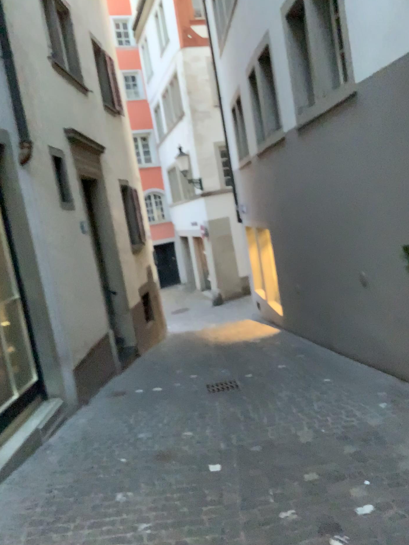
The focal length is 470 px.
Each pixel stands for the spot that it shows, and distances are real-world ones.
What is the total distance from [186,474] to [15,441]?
5.54 feet

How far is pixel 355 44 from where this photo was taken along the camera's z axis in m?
4.21

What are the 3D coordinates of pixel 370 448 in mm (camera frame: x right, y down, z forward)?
(1107, 1169, 3162)

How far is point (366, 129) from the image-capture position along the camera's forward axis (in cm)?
429

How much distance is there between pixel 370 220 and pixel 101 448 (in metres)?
3.20

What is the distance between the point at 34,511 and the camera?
117 inches

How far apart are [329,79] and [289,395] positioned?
10.5 feet

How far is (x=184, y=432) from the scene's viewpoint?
13.4 feet

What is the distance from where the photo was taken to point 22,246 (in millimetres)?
4718

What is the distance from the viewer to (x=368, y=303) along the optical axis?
488 centimetres

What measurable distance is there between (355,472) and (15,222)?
3730 mm

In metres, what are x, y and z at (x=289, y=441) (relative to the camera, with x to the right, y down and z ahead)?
(0.63, 1.26, 3.53)

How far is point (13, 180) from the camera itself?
4604mm

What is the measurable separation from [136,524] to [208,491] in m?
0.49

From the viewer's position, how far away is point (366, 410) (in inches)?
152

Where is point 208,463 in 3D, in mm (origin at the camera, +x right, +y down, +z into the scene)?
(28, 1360, 3379)

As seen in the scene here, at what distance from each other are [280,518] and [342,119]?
3.70m

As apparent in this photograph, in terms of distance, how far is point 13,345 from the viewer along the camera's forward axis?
4421mm
